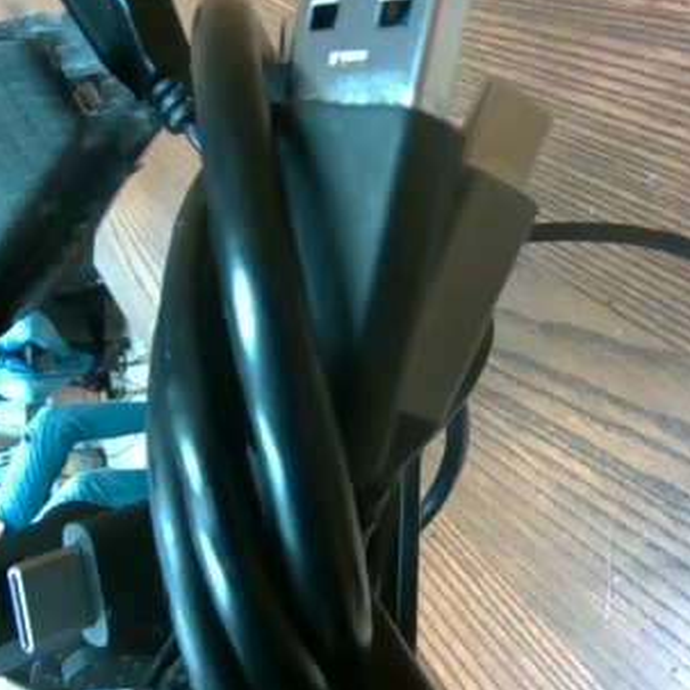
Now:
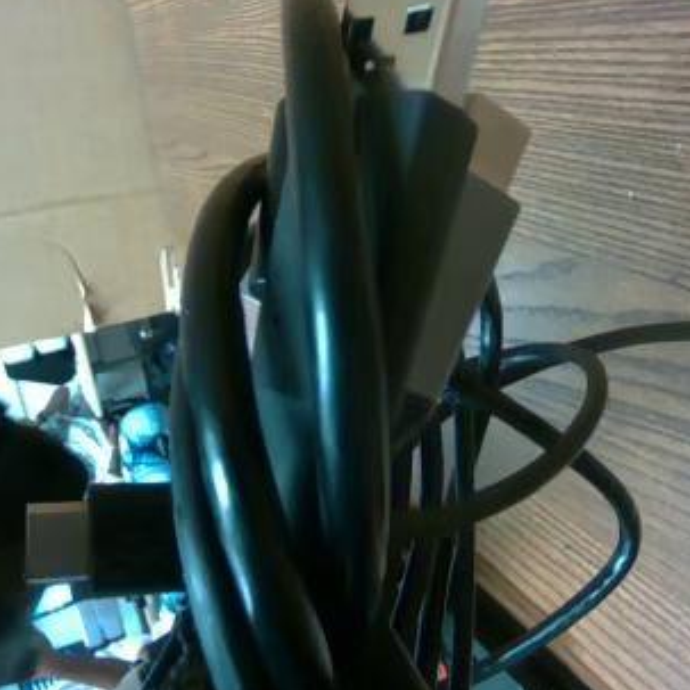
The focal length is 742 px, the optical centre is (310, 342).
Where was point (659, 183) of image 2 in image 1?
[623, 206]
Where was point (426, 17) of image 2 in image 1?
moved
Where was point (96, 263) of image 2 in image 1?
hidden
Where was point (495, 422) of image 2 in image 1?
hidden
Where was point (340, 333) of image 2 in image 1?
moved
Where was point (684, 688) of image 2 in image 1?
[507, 686]
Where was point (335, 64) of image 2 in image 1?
moved
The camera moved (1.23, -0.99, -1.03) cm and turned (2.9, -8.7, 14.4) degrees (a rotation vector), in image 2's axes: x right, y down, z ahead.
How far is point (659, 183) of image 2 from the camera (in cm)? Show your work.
Same point in image 1: (623, 206)
Lens distortion: small
Corrected for the turn = (623, 206) rotated by (-2.9, 8.7, -14.4) degrees = (717, 143)
Disparity in x = 717 - 659 = 58 px
Pixels from centre = 717 - 310 = 407 px
Depth = (focal length * move right - pixels from centre * move ahead) / disparity = (742 * 1.23 - 407 * (-1.03)) / 58 = (912.66 - (-419.21)) / 58 = 1331.87 / 58 = 23.0 cm
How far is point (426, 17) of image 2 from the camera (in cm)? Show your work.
Same point in image 1: it moved, so can't triangulate
Depth by eye ~ 9.1 cm
